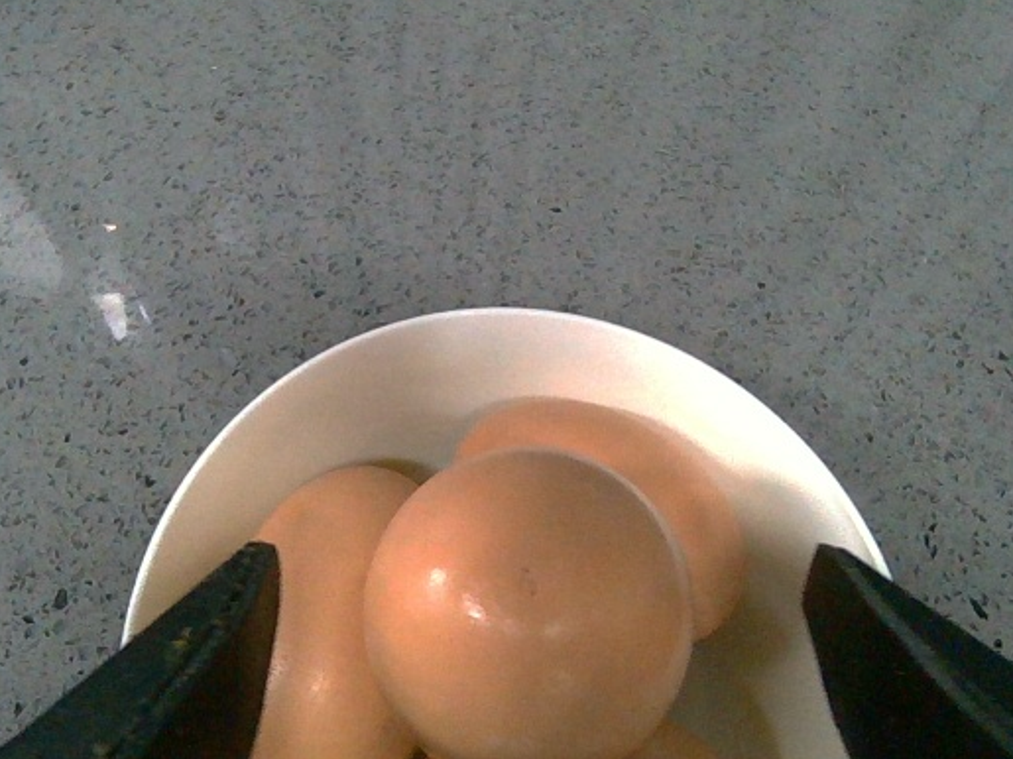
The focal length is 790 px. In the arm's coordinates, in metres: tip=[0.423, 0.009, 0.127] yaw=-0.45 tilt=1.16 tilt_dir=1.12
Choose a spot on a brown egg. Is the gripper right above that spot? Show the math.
Brown egg: at (530, 620)
Spot straight below the gripper: (529, 569)
Offset right in the picture ≈ -0.001 m
Offset up in the picture ≈ -0.011 m
Picture right, in the arm's axes = (cos(yaw), sin(yaw)) = (cos(-0.45), sin(-0.45)) = (0.900, -0.435)
Picture up, in the arm's axes = (-sin(yaw), cos(yaw)) = (0.435, 0.900)
Move = offset right × picture right + offset up × picture up = -0.001 × (0.900, -0.435) + (-0.011) × (0.435, 0.900) = (-0.006, -0.009) m
Target = tip + move = (0.423, 0.009) + (-0.006, -0.009) = (0.417, 0.000) m
Distance to move = √((-0.006)² + (-0.009)²) = 0.011 m
Lined up (within 0.02 m)? 0.011 < 0.02, so yes
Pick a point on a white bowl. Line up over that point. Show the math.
White bowl: at (398, 392)
Spot straight below the gripper: (529, 569)
Offset right in the picture ≈ -0.021 m
Offset up in the picture ≈ 0.045 m
Picture right, in the arm's axes = (cos(yaw), sin(yaw)) = (cos(-0.45), sin(-0.45)) = (0.900, -0.435)
Picture up, in the arm's axes = (-sin(yaw), cos(yaw)) = (0.435, 0.900)
Move = offset right × picture right + offset up × picture up = -0.021 × (0.900, -0.435) + 0.045 × (0.435, 0.900) = (0.001, 0.050) m
Target = tip + move = (0.423, 0.009) + (0.001, 0.050) = (0.424, 0.059) m
Distance to move = √(0.001² + 0.050²) = 0.050 m
Already lined up (within 0.02 m)? 0.050 ≥ 0.02, so no
